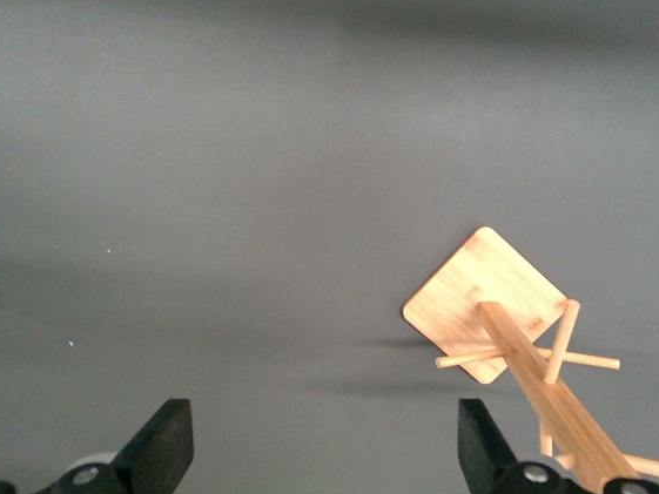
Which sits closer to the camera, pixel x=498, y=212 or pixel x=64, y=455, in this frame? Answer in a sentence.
Pixel x=498, y=212 is the nearer one.
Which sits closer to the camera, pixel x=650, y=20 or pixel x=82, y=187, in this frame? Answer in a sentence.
Pixel x=650, y=20 is the nearer one.
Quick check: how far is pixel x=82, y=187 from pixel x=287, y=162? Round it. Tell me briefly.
Somewhere around 27 cm.
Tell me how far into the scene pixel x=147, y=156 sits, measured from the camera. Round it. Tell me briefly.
Around 59 cm.
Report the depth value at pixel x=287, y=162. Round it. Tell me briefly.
58 cm or so.
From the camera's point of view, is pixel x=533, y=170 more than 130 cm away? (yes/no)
no
